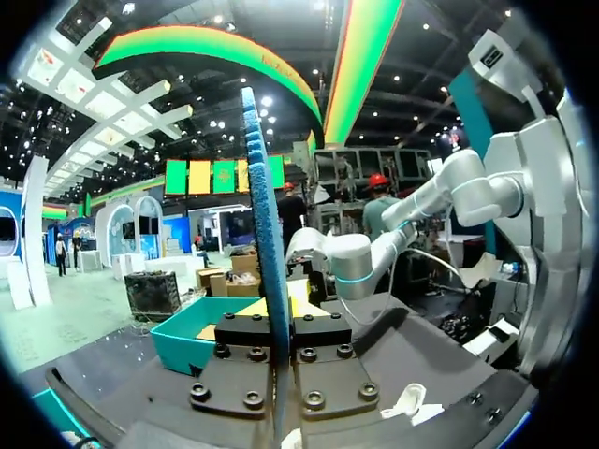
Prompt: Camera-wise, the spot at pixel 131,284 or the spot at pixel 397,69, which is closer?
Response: The spot at pixel 131,284

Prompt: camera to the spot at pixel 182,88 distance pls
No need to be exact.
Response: Approximately 3.7 meters

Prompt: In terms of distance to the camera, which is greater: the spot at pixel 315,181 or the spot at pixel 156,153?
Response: The spot at pixel 156,153

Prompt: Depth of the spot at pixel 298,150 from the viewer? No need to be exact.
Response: Approximately 6.5 meters

